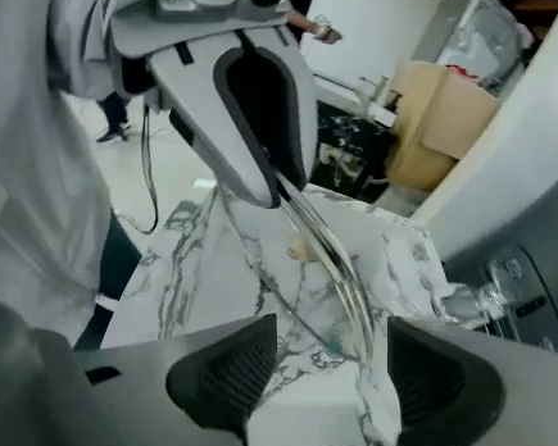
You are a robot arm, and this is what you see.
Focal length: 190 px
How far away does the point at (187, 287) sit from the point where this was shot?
It's roughly 29.1 cm from the lens.

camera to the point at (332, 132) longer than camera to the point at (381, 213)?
yep

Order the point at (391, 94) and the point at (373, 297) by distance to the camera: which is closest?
the point at (373, 297)

